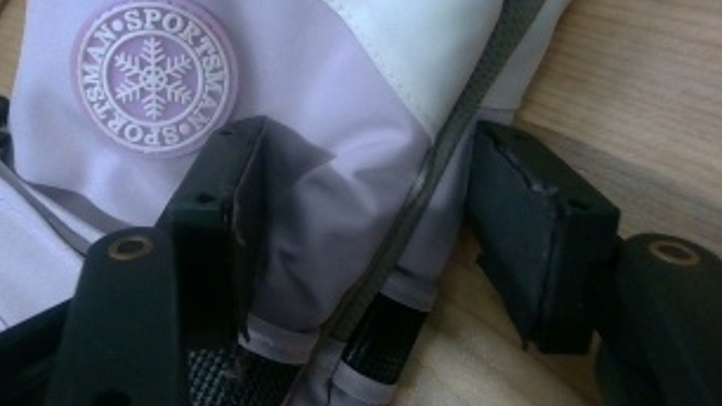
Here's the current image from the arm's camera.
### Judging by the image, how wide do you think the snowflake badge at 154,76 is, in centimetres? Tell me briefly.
Measured across, the snowflake badge at 154,76 comes to 3.1 cm.

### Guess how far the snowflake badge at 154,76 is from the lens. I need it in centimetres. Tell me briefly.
Relative to the camera, the snowflake badge at 154,76 sits at a depth of 10.2 cm.

